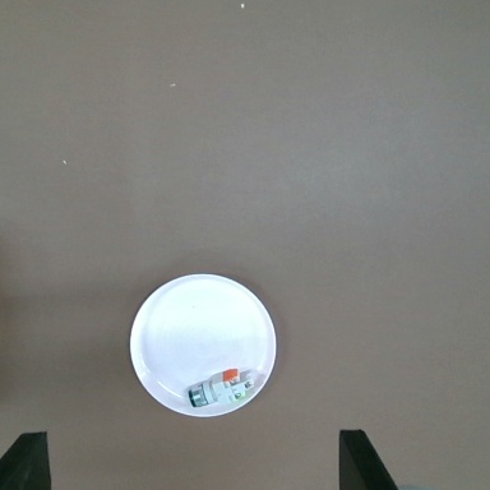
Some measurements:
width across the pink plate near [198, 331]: 0.18 m
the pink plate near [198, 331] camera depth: 0.63 m
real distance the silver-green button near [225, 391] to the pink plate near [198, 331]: 0.08 m
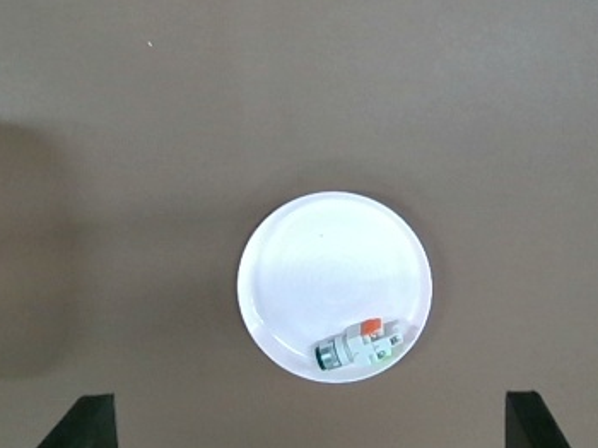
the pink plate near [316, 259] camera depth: 0.63 m
